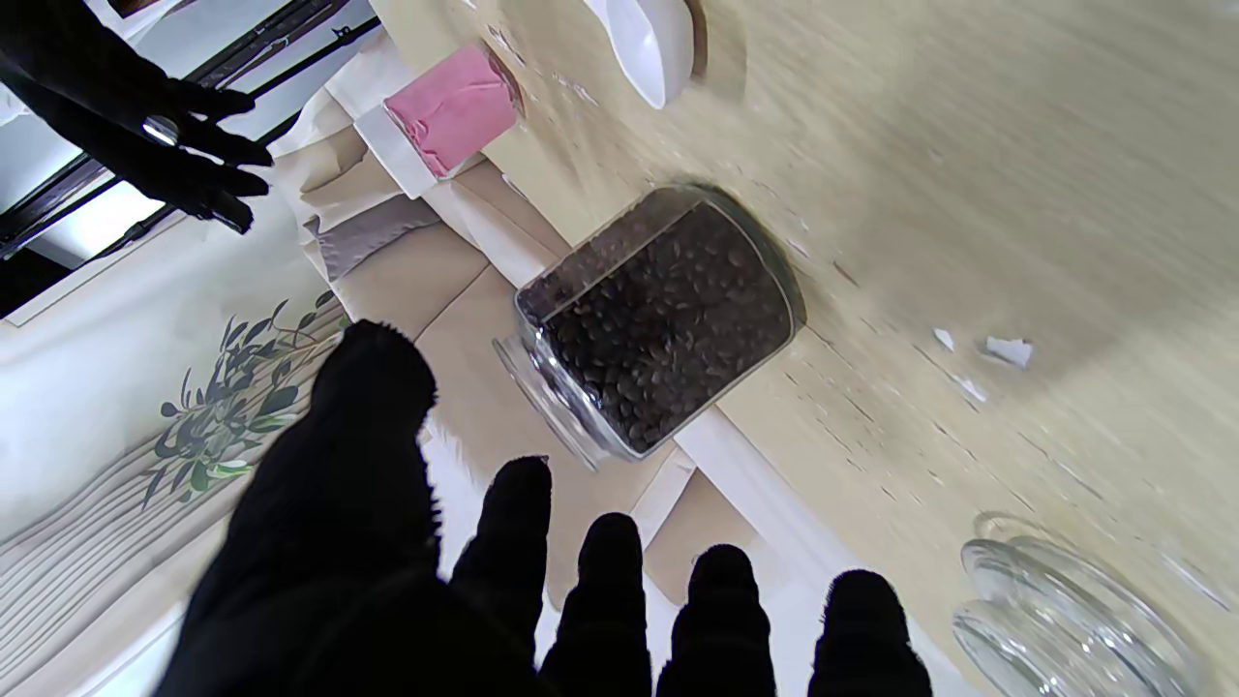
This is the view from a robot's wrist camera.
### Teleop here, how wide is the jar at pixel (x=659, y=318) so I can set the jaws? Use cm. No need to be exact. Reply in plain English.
The width of the jar at pixel (x=659, y=318) is 14 cm.

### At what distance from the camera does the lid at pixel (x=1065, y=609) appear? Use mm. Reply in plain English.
In this image, the depth of the lid at pixel (x=1065, y=609) is roughly 201 mm.

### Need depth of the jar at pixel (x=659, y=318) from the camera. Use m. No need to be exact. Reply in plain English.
From the lens, the jar at pixel (x=659, y=318) is about 0.25 m away.

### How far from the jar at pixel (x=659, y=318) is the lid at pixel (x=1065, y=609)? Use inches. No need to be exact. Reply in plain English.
Going straight from the lid at pixel (x=1065, y=609) to the jar at pixel (x=659, y=318) covers 8 in.

